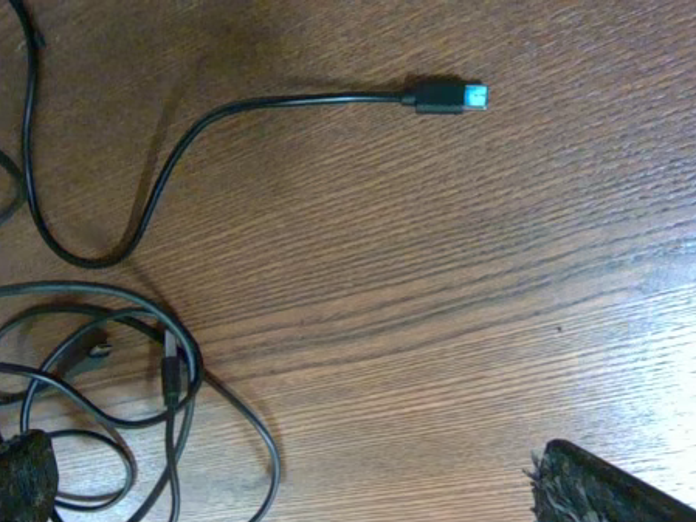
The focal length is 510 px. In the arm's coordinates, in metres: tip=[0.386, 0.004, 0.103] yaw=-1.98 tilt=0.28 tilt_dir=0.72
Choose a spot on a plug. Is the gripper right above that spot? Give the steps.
Plug: at (441, 95)
Spot straight below the gripper: (373, 282)
Gap right in the picture ≈ 0.019 m
Gap up in the picture ≈ 0.068 m
Picture right, in the arm's axes = (cos(yaw), sin(yaw)) = (cos(-1.98), sin(-1.98)) = (-0.398, -0.917)
Picture up, in the arm's axes = (-sin(yaw), cos(yaw)) = (0.917, -0.398)
Move = gap right × picture right + gap up × picture up = 0.019 × (-0.398, -0.917) + 0.068 × (0.917, -0.398) = (0.055, -0.044) m
New position = tip + move = (0.386, 0.004) + (0.055, -0.044) = (0.441, -0.040) m
Distance to move = √(0.055² + (-0.044)²) = 0.070 m
Lined up (within 0.02 m)? 0.070 ≥ 0.02, so no
